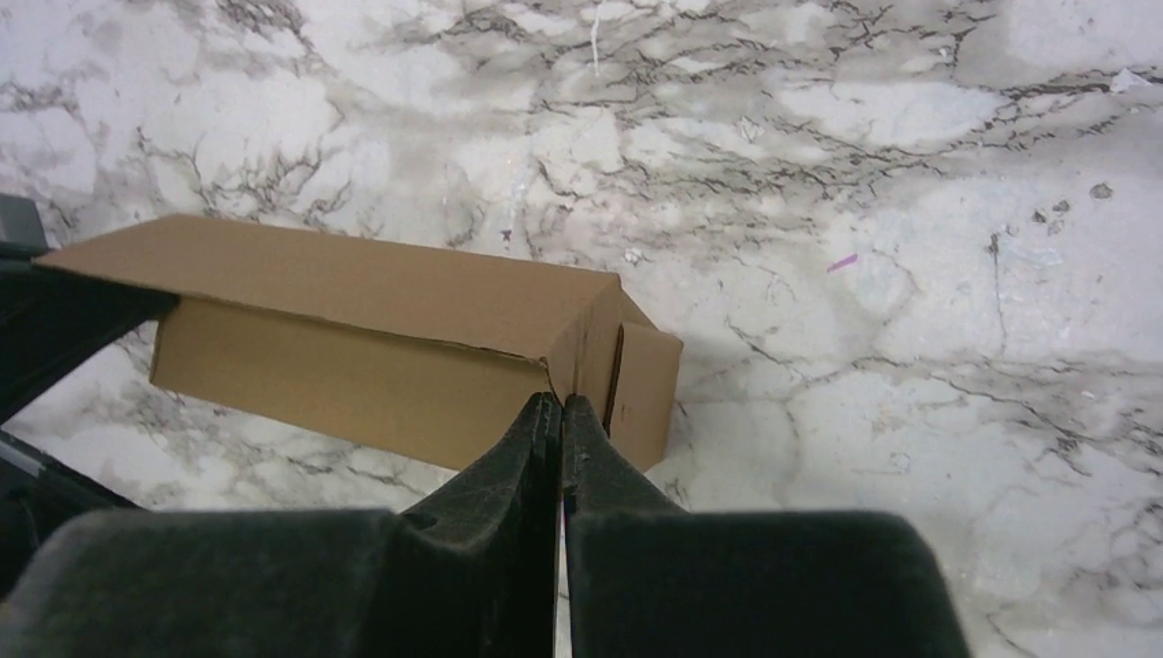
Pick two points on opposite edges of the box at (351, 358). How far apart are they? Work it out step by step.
Physical size: about 6.6 cm
Opposite edges: (341, 436), (368, 240)
Apparent size = sqrt((368 - 341)^2 + (436 - 240)^2) = 198 px
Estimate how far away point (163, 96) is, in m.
0.356
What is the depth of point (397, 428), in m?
0.193
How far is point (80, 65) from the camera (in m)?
0.384
